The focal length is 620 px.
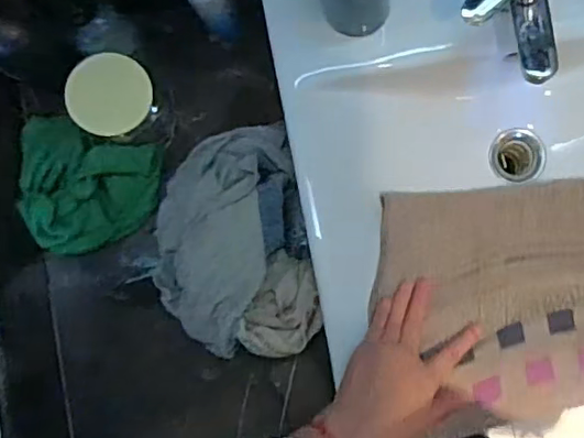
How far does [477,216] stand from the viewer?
649mm

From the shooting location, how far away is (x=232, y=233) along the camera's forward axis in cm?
65.6

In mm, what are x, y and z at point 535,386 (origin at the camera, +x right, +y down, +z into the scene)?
(222, 152, 528)

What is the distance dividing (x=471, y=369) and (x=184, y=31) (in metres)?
0.484

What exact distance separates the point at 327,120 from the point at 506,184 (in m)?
0.212

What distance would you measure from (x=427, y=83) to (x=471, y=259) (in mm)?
194

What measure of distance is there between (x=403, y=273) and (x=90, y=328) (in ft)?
1.212

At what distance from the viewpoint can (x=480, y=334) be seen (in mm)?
560

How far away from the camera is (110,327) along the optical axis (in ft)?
2.479

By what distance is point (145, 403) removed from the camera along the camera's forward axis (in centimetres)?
74.0

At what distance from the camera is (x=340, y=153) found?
629 millimetres

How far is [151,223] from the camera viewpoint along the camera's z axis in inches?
29.23

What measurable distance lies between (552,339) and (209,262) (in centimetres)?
34.6

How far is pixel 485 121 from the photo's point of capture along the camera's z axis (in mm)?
656

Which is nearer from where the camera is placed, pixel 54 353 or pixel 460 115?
pixel 460 115

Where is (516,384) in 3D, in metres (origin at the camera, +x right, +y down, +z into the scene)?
(0.206, 0.150, 0.532)

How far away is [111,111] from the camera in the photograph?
69.4cm

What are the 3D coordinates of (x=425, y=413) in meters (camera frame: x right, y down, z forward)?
(0.114, 0.161, 0.501)

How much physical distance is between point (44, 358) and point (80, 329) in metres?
0.045
